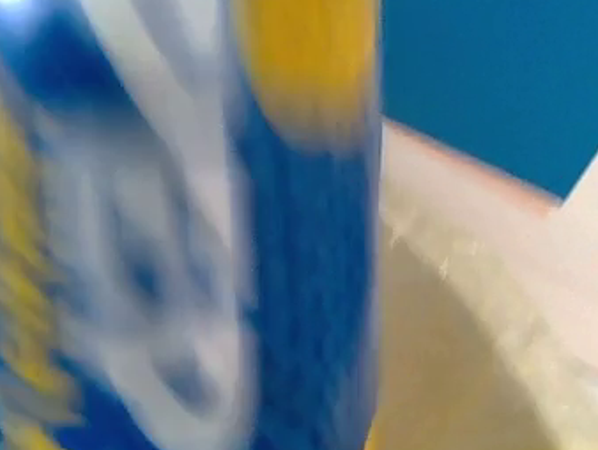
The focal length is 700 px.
depth from camera for the spot at pixel (492, 371)
Use a full sentence.
Answer:
Looking through the camera, the spot at pixel (492, 371) is about 6.3 inches away.
what is distance between the spot at pixel (503, 183) and the spot at pixel (492, 371)
Use a full sentence.
Answer:
Measured point to point, the spot at pixel (503, 183) and the spot at pixel (492, 371) are 14.4 inches apart.
Would the spot at pixel (498, 302) be farther from the viewpoint than the spot at pixel (552, 163)? (yes/no)
Answer:
No
